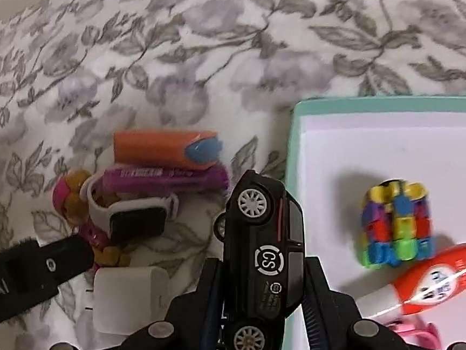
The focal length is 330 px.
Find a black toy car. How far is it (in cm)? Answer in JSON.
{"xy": [262, 243], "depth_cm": 10.6}
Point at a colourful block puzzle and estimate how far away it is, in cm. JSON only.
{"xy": [397, 227], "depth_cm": 14.6}
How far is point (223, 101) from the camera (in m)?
0.244
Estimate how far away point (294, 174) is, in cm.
18.4
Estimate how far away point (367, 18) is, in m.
0.254
